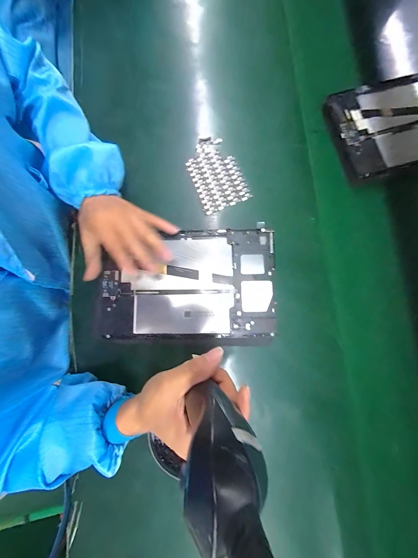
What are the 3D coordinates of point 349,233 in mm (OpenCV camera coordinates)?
(208, -68, 318)

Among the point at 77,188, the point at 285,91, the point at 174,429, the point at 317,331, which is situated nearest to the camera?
the point at 174,429

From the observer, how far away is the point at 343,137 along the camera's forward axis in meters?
0.324

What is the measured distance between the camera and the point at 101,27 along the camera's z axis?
1.524ft

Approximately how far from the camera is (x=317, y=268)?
0.319 m

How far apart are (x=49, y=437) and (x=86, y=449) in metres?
0.042

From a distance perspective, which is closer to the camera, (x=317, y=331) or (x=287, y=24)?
(x=317, y=331)

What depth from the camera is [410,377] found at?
1.015 feet

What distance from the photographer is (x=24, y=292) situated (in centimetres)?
23.7

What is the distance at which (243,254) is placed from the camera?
11.71 inches

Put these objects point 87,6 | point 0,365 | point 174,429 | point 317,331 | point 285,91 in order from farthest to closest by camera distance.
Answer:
point 87,6, point 285,91, point 317,331, point 0,365, point 174,429

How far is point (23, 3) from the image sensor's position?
0.485 m

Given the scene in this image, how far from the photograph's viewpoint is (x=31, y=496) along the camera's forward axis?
1.329 ft

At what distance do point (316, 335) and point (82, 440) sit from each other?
0.997 ft

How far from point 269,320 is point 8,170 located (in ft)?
1.122

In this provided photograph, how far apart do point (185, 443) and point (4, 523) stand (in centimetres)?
48.6

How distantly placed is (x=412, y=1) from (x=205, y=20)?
1.375 ft

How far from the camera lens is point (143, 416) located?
19.4 centimetres

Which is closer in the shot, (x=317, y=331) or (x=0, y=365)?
(x=0, y=365)

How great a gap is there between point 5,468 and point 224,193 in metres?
0.427

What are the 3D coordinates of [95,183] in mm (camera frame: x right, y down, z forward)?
(-152, -129, 289)

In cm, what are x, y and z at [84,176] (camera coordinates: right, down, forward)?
(-16.3, -13.4, 28.1)

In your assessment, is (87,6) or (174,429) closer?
(174,429)
